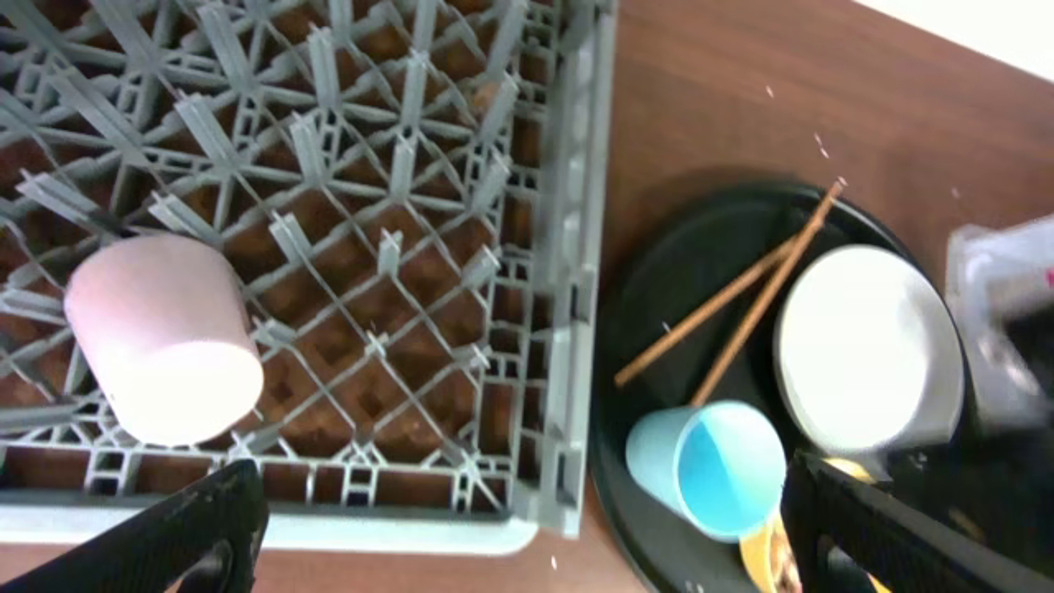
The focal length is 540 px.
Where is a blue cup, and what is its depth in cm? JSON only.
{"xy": [704, 452], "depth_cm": 36.3}
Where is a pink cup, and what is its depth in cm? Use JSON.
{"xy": [155, 310], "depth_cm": 23.1}
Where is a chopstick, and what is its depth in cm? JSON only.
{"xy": [778, 254], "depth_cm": 44.0}
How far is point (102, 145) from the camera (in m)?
0.31
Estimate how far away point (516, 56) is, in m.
0.39
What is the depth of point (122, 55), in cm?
31.8
